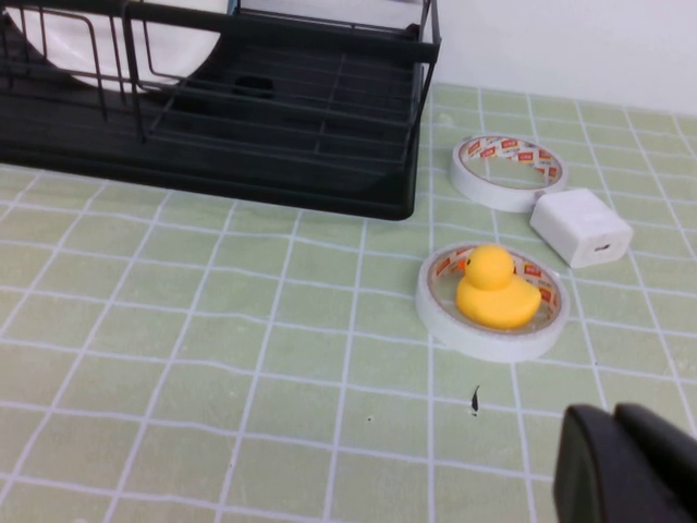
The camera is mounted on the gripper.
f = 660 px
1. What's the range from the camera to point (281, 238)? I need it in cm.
I'd estimate 46.4 cm.
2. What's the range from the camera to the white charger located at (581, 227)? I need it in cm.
I'd estimate 45.6 cm.
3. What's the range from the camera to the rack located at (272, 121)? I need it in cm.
I'd estimate 52.8 cm.
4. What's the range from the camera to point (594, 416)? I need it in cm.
I'd estimate 10.9 cm.
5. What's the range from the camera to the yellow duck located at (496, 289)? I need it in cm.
I'd estimate 40.6 cm.
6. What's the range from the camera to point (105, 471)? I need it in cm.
I'd estimate 31.6 cm.
